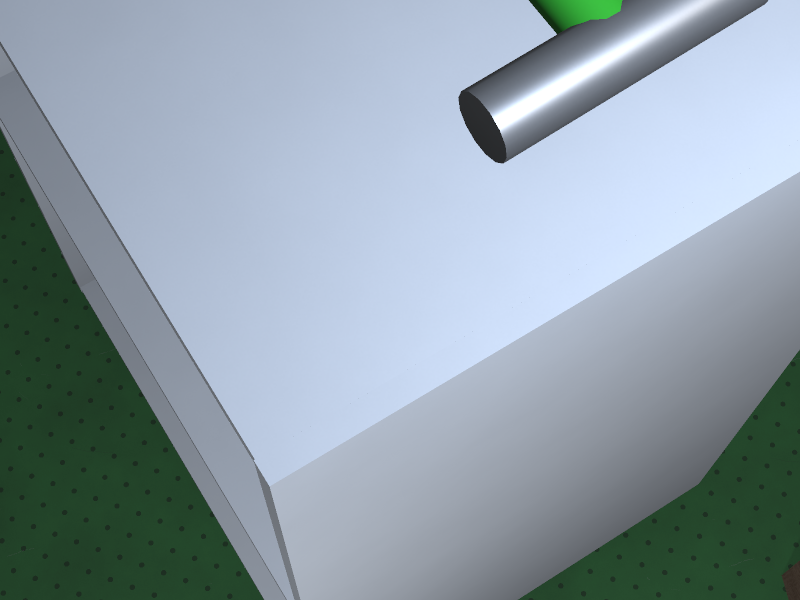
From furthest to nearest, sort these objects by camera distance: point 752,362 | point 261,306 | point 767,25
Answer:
point 752,362
point 767,25
point 261,306

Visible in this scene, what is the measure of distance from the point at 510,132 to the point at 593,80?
3.3 centimetres

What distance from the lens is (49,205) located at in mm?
965

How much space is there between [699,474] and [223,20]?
1.995 feet

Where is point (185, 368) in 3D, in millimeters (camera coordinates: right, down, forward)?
(-112, 36, 755)

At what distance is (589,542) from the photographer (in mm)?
969

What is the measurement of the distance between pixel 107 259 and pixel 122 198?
0.315 metres

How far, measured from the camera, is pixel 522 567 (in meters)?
0.887

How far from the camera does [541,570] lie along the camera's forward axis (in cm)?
95.0

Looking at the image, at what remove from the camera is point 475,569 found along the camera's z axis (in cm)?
79.0

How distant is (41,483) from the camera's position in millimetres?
1037

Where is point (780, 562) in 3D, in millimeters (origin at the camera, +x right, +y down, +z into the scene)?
(268, 185, 1021)

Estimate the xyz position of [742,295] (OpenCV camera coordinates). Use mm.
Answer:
(139, -2, 588)

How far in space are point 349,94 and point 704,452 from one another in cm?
50.9

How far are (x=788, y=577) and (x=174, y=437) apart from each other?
1.453 ft

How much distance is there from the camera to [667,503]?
103.4cm

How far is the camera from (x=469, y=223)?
18.45 inches

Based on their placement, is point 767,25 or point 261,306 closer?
point 261,306

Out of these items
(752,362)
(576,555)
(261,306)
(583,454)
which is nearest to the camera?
(261,306)

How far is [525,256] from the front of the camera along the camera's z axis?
464 mm

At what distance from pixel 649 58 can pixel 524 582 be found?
549 mm

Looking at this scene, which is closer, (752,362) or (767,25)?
(767,25)
